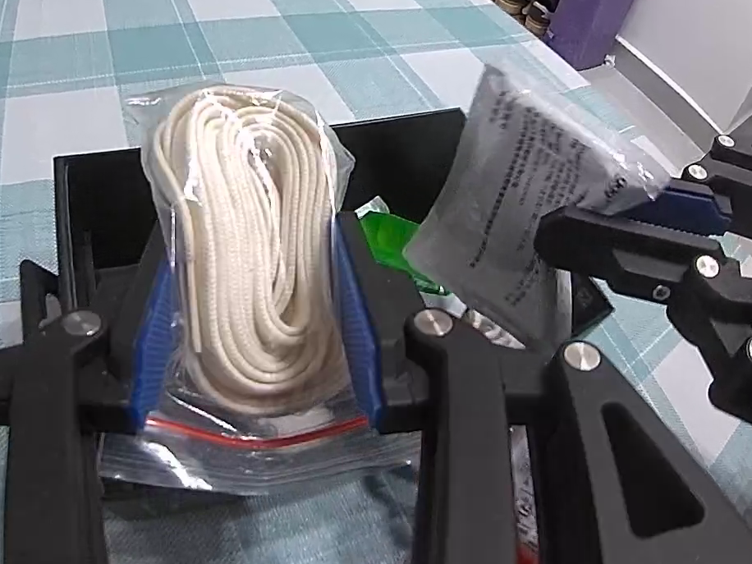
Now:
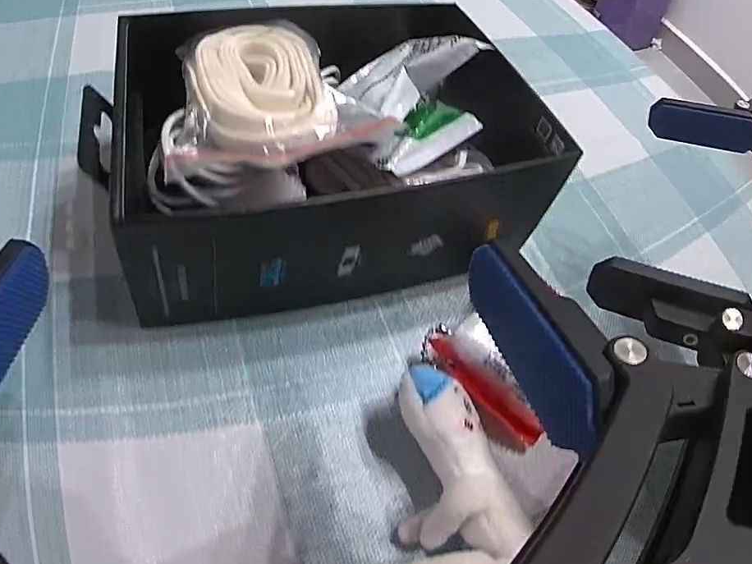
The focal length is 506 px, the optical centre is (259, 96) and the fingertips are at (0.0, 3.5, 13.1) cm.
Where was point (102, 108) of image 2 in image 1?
[45, 288]
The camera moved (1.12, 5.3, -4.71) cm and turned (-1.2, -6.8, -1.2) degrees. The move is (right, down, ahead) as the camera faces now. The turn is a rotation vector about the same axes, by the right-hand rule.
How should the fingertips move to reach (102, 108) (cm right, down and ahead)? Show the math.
Match in image 1: (45, 288)
Lens distortion: too large to triangulate
Depth by eye ~ 20.4 cm
Right of the camera ~ -6.6 cm
Down from the camera ~ 0.5 cm
From the fingertips = (right, down, depth) - fingertips = (-6.6, 0.5, 20.4) - (0.0, 3.5, 13.1) = (-6.6, -3.0, 7.3) cm
Between the fingers? no
